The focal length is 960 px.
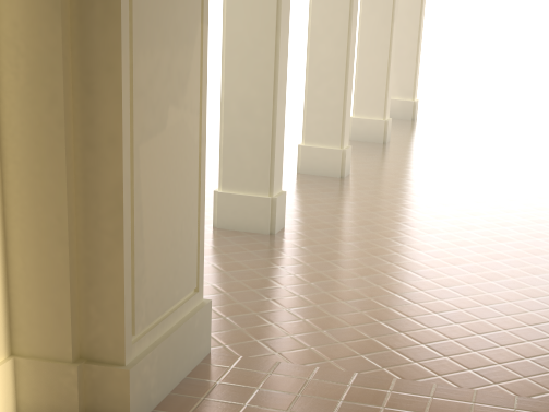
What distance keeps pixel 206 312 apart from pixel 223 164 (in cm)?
405

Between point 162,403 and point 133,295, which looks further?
point 162,403

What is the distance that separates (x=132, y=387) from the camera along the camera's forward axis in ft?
19.3

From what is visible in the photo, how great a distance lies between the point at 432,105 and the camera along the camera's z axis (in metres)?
25.1

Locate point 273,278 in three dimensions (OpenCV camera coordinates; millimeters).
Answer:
(-11, 701, 9326)

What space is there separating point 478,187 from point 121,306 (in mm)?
9596

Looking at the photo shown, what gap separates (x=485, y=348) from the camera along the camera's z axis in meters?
7.67

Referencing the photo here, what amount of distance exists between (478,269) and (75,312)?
5.33 m

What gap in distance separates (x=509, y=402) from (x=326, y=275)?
3183mm

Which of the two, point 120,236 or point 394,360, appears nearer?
point 120,236

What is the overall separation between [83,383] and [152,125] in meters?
1.63

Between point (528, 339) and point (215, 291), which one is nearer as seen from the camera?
point (528, 339)

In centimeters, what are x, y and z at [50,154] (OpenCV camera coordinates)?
(-126, -28, 562)

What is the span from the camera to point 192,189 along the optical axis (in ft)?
22.2

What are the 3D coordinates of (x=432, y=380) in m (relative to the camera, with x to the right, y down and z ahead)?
(1.17, 1.29, 6.94)

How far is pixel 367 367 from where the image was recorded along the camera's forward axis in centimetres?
714

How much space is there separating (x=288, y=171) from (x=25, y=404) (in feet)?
30.4

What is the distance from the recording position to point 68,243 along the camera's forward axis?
5.71m

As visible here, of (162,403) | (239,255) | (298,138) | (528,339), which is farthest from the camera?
(298,138)

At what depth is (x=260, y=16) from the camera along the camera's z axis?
1057cm

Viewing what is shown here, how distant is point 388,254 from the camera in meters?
10.4

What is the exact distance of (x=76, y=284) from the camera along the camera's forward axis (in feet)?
19.2

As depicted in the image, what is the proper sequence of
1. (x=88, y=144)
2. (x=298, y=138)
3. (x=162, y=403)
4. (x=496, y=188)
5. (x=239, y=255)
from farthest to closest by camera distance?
(x=298, y=138)
(x=496, y=188)
(x=239, y=255)
(x=162, y=403)
(x=88, y=144)
